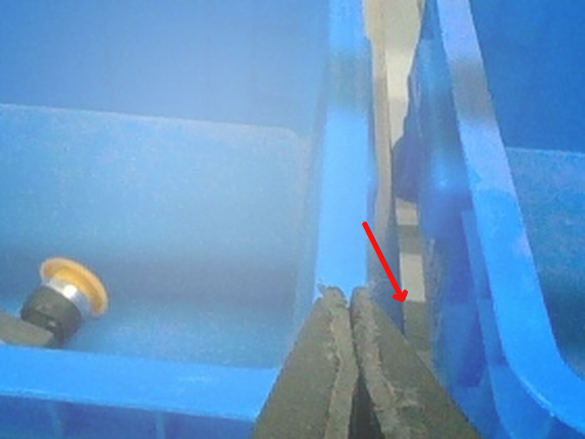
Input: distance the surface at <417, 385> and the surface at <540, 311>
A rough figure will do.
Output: 7 inches
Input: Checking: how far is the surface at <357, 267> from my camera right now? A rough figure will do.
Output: 10 inches
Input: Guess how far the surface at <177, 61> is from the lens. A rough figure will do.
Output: 20 inches
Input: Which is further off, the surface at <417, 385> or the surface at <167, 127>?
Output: The surface at <167, 127>
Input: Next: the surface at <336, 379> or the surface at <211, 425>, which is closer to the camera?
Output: The surface at <336, 379>
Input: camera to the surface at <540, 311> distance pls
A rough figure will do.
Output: 10 inches
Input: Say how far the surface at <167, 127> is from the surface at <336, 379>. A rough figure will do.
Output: 19 inches
